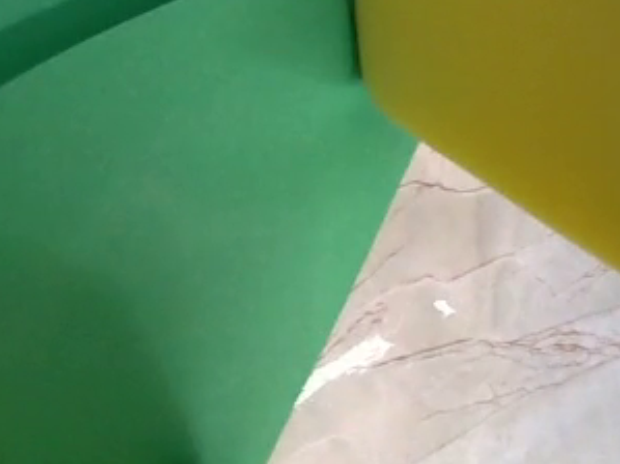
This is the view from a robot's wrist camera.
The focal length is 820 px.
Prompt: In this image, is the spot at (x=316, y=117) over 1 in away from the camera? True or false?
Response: True.

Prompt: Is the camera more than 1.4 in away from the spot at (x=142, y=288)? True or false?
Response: True.

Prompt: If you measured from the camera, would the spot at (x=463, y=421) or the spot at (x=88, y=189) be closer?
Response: The spot at (x=88, y=189).

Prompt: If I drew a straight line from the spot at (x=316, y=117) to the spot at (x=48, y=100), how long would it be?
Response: Around 1.2 in.

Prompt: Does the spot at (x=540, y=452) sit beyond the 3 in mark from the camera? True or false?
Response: True.

